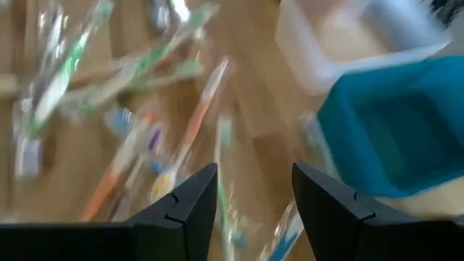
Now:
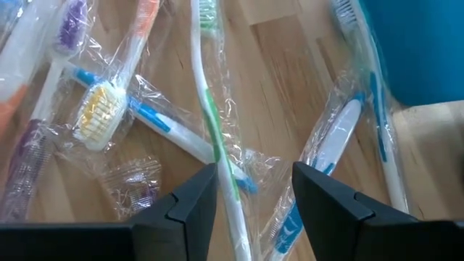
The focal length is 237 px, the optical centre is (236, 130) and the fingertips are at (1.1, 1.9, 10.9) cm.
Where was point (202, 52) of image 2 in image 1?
[220, 155]
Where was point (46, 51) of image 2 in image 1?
[137, 151]
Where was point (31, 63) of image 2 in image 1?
[127, 158]
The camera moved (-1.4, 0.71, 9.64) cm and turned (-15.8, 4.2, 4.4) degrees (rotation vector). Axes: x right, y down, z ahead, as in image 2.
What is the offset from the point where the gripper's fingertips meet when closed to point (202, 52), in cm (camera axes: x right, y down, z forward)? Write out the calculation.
Match in image 1: (220, 155)
Lens distortion: small
Corrected for the turn = (220, 155) rotated by (15.8, -4.2, -4.4) degrees = (202, 91)
Parallax in y = 91 - 52 = 39 px
Pixels from centre = 91 - 130 = -39 px
Depth = (focal length * move down - pixels from centre * move ahead) / parallax = (237 * 0.71 - (-39) * 9.64) / 39 = (168.27 - (-375.96)) / 39 = 544.23 / 39 = 14.0 cm
Right of the camera = (x - centre x) * depth / focal length = (202 - 236) * 14.0 / 237 = -2.0 cm
Down from the camera = (y - centre y) * depth / focal length = (52 - 130) * 14.0 / 237 = -4.6 cm
From the fingertips = (right, down, depth) - fingertips = (-2.0, -4.6, 14.0) - (1.1, 1.9, 10.9) = (-3.1, -6.5, 3.1) cm
Between the fingers? no
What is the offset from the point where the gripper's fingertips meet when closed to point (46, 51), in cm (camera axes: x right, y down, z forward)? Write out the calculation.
Match in image 1: (137, 151)
Lens distortion: small
Corrected for the turn = (137, 151) rotated by (15.8, -4.2, -4.4) degrees = (114, 93)
Parallax in x = 114 - 46 = 68 px
Pixels from centre = 114 - 236 = -122 px
Depth = (focal length * move right - pixels from centre * move ahead) / parallax = (237 * (-1.4) - (-122) * 9.64) / 68 = (-331.8 - (-1176.08)) / 68 = 844.28 / 68 = 12.4 cm
Right of the camera ≈ -10.1 cm
Down from the camera ≈ -4.2 cm
From the fingertips = (right, down, depth) - fingertips = (-10.1, -4.2, 12.4) - (1.1, 1.9, 10.9) = (-11.2, -6.1, 1.5) cm
Between the fingers? no
